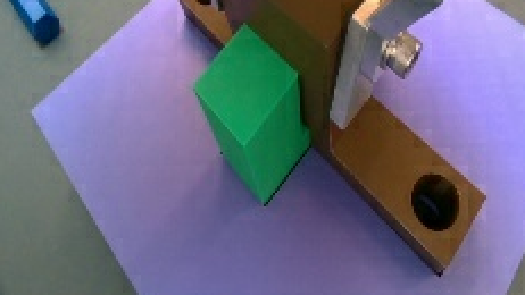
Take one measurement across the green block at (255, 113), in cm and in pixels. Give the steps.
Real span: about 6.0 cm
Opposite edges: (209, 67), (299, 157)
Apparent span = sqrt((299 - 209)^2 + (157 - 67)^2) = 127 px
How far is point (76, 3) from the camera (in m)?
0.32
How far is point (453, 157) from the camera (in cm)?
17.9
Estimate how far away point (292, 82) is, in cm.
13.8
